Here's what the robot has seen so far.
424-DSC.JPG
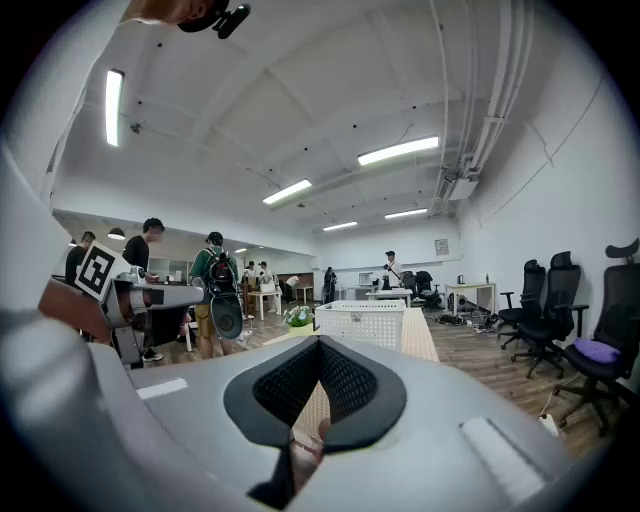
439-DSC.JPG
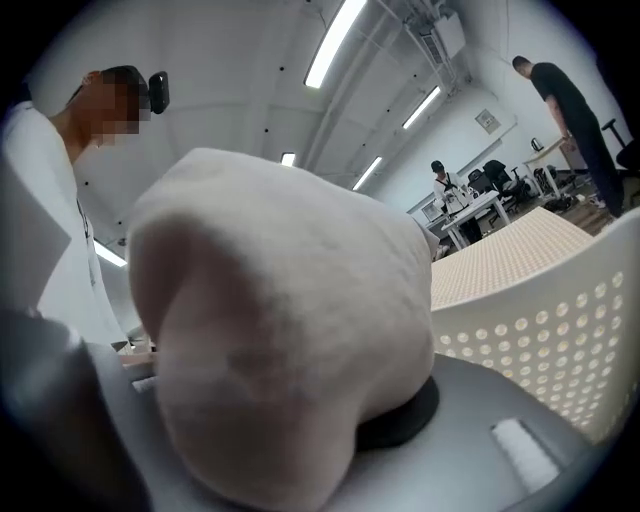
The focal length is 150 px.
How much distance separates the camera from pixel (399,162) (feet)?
The depth of pixel (399,162) is 12.8 ft.
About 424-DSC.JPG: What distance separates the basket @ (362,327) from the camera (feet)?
From where the picture was taken, the basket @ (362,327) is about 1.7 ft away.
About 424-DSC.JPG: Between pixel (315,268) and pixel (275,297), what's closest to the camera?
Of pixel (315,268) and pixel (275,297), the one in front from the camera's view is pixel (275,297).
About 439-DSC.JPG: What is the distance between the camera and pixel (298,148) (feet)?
The z-distance from the camera to pixel (298,148) is 9.0 ft.
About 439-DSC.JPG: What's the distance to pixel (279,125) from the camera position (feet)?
The distance from the camera to pixel (279,125) comes out to 6.8 ft.
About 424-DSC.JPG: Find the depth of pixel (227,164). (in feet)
The distance between the lens and pixel (227,164) is 8.8 ft.
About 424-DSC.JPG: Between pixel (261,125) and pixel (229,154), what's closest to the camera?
Measured from the camera, the closer of pixel (261,125) and pixel (229,154) is pixel (261,125).
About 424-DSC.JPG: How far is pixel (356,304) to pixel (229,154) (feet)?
The vector from pixel (356,304) to pixel (229,154) has a length of 11.8 ft.
